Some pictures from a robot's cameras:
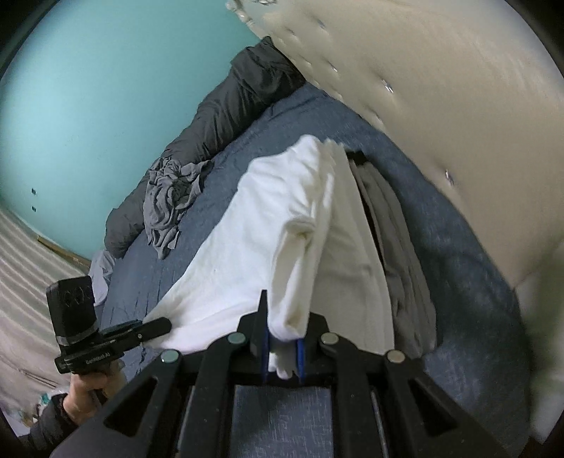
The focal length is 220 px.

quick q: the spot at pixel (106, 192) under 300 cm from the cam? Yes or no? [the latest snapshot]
Yes.

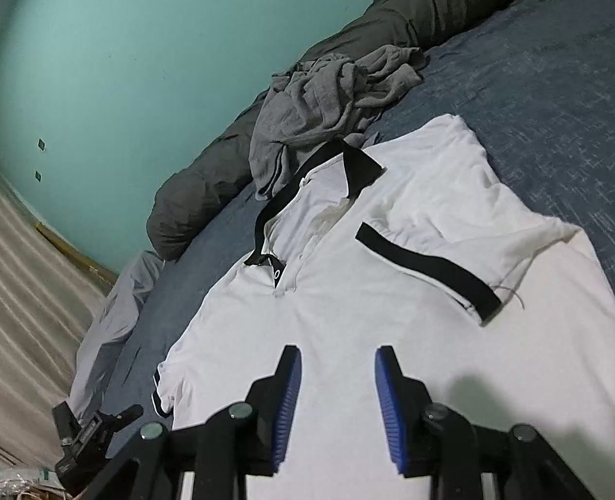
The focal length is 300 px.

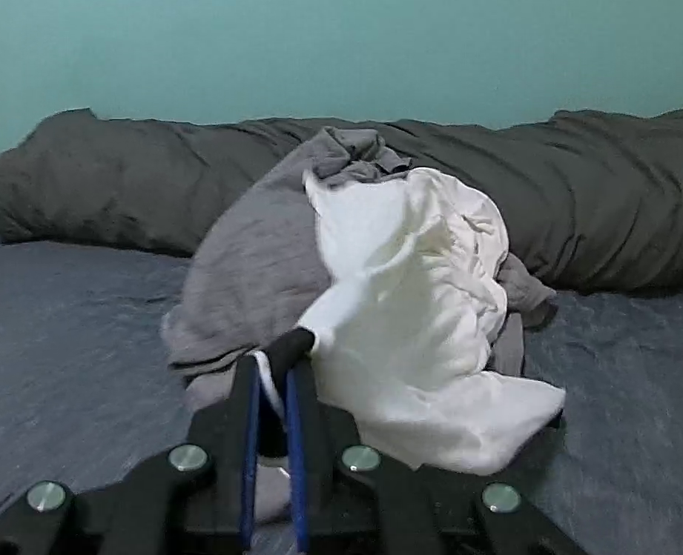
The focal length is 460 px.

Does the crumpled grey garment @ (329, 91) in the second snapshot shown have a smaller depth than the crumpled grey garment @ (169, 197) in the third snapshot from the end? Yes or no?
Yes.

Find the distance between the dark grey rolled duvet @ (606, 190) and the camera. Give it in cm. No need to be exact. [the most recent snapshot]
61 cm.

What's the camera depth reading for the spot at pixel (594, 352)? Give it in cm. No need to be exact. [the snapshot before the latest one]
8 cm.

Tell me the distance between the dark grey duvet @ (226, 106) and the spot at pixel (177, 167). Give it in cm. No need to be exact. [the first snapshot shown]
40 cm.

